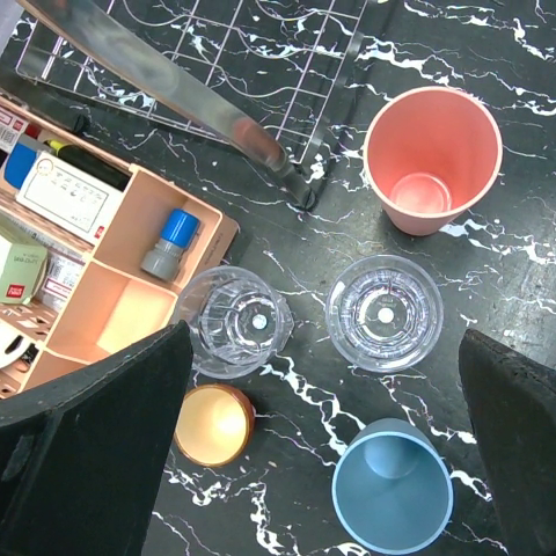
How much more must the gripper move forward for its fingers to be level with the orange cup at (x=213, y=424)?
a. 0.066 m b. 0.113 m c. 0.193 m
a.
How much more must the gripper move forward for its fingers to be level with the blue tumbler at (x=392, y=498) in metres?
0.018 m
How much more must the gripper move forward for its fingers to be level with the pink tumbler at (x=433, y=156)?
a. 0.242 m b. 0.082 m c. 0.169 m d. 0.118 m
a.
